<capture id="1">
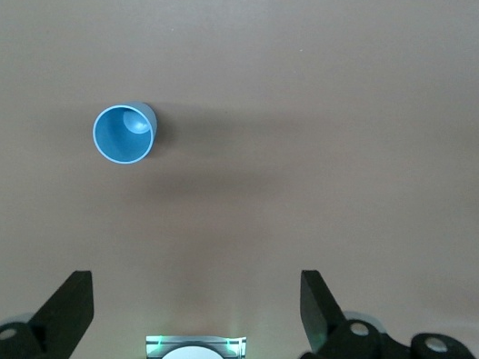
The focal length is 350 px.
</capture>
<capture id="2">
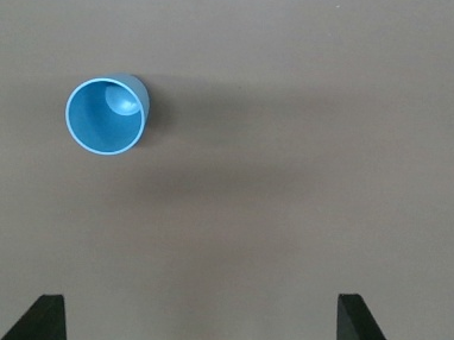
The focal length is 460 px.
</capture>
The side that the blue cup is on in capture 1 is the left.
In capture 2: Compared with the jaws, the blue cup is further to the left in the image.
